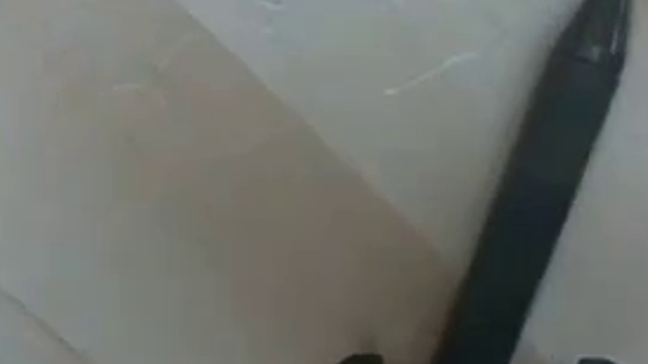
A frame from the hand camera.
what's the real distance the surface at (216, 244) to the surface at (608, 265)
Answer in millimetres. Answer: 50 millimetres
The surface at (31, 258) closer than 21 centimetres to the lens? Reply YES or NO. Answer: YES
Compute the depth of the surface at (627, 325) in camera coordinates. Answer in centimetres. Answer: 9.7 centimetres
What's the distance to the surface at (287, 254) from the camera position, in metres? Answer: 0.095 metres
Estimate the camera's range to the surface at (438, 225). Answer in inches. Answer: 3.7 inches
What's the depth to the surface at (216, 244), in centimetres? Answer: 9.5 centimetres
